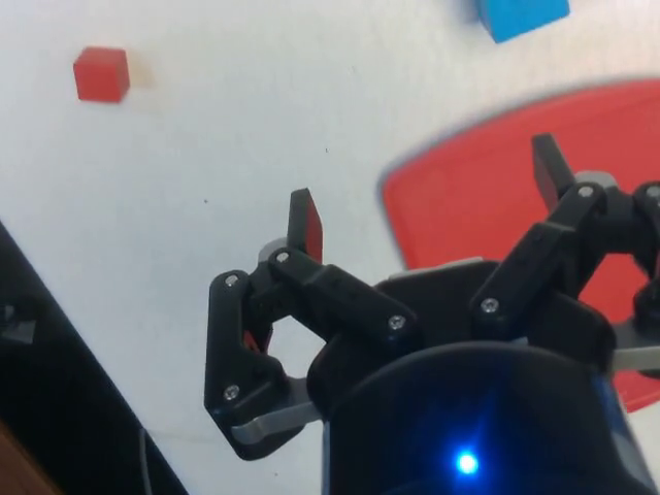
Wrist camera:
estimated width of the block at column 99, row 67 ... 3.7 centimeters
